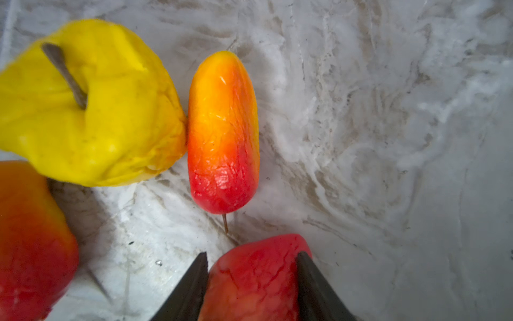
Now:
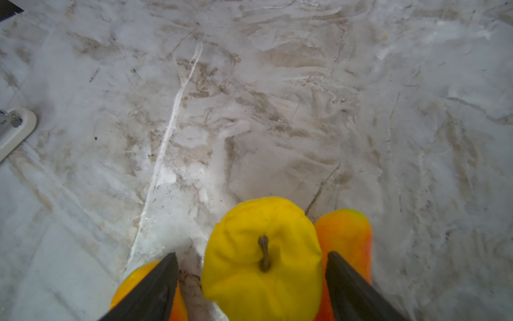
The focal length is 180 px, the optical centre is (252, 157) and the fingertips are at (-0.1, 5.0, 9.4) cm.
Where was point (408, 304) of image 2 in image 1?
[310, 168]
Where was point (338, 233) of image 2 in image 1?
[205, 78]
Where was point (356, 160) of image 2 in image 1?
[255, 30]
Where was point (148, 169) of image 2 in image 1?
out of view
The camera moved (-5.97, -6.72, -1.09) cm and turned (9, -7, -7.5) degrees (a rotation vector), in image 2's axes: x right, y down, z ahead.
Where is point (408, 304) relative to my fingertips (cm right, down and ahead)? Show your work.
Match in image 1: (310, 168)
Lens distortion: small, but non-square pixels can throw off triangulation
Depth by eye ~ 13.1 cm
Right of the camera ~ 11.4 cm
Down from the camera ~ 10.0 cm
Offset = (right, down, depth) - fingertips = (11.4, 10.0, 13.1) - (-0.1, 5.0, 9.4) = (11.5, 5.0, 3.7) cm
Between the fingers? no
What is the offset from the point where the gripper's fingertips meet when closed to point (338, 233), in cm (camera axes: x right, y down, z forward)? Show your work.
Match in image 1: (205, 78)
Lens distortion: small
Corrected for the turn = (205, 78) rotated by (-9, 7, 7.5) degrees = (238, 107)
Parallax in y = 107 - 233 = -126 px
Pixels from centre = 107 - 157 = -50 px
Depth = (focal length * move down - pixels from centre * move ahead) / parallax = (180 * (-6.72) - (-50) * (-1.09)) / (-126) = (-1209.6 - 54.5) / (-126) = -1264.1 / (-126) = 10.0 cm
Right of the camera ~ 4.8 cm
Down from the camera ~ 4.0 cm
Offset = (right, down, depth) - fingertips = (4.8, 4.0, 10.0) - (-0.1, 5.0, 9.4) = (4.9, -1.0, 0.6) cm
Between the fingers? maybe
